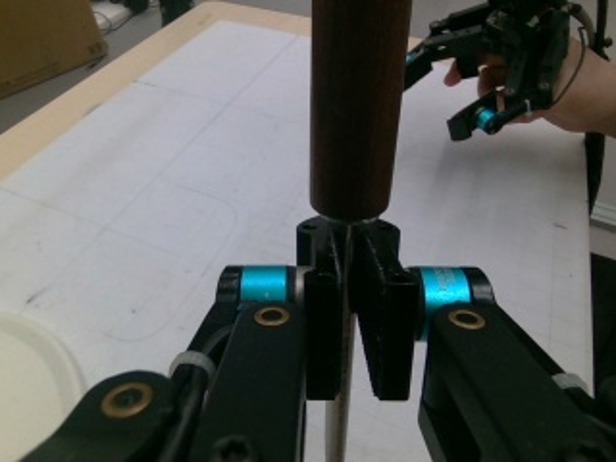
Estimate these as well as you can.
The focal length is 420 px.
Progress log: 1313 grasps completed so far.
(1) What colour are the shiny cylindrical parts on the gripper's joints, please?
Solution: Bright blue
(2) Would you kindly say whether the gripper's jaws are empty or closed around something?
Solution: The jaws are closed around a thin metal rod.
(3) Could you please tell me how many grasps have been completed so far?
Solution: 1313 grasps
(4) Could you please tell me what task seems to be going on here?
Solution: Gripping and holding a tool
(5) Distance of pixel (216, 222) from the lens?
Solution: 356mm
